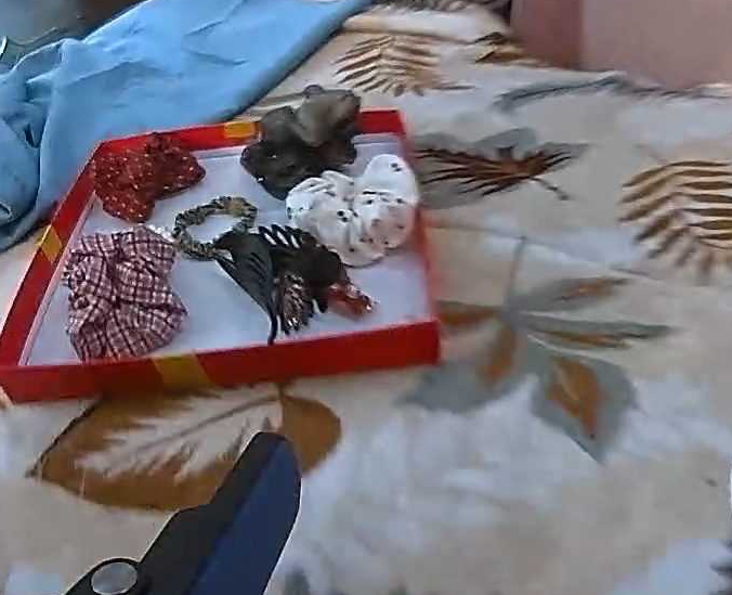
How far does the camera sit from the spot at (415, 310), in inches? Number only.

15.0

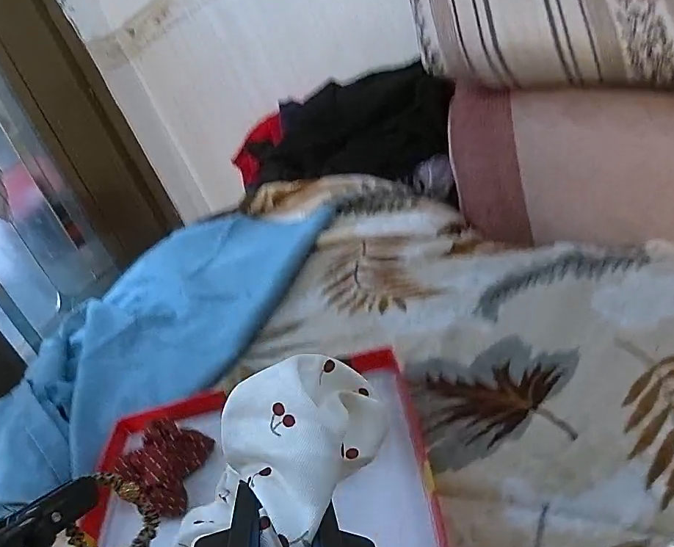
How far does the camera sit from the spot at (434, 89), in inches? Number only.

25.1

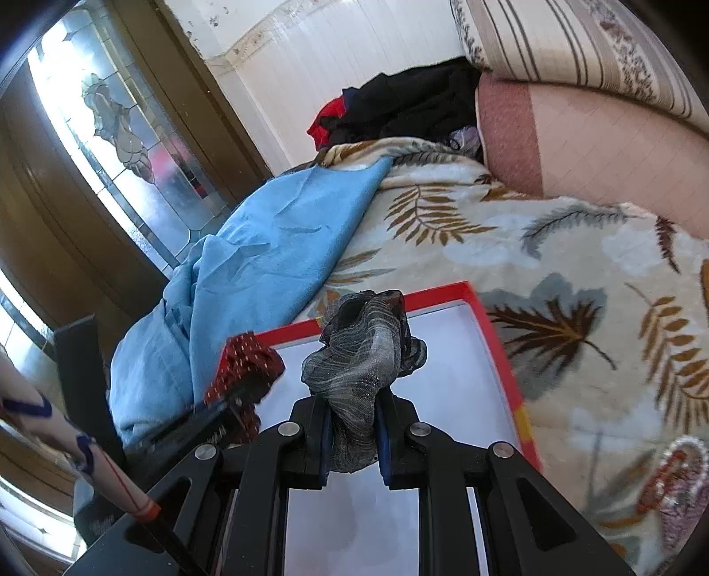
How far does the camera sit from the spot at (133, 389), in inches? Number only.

10.6

